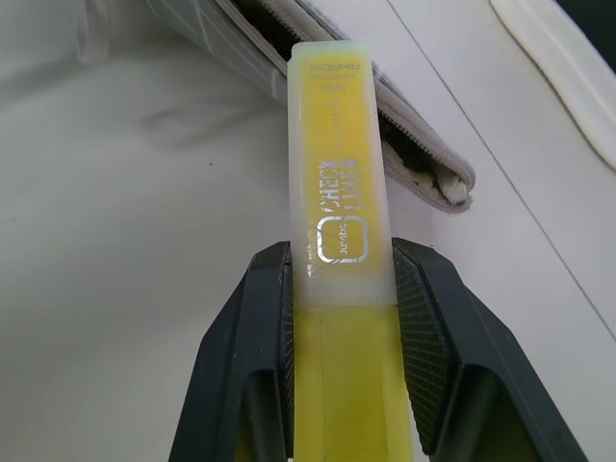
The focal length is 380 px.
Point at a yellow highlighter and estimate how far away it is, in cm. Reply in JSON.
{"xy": [351, 401], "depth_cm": 8.0}
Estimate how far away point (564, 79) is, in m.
0.288
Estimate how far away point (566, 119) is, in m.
0.297
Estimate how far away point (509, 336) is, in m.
0.062
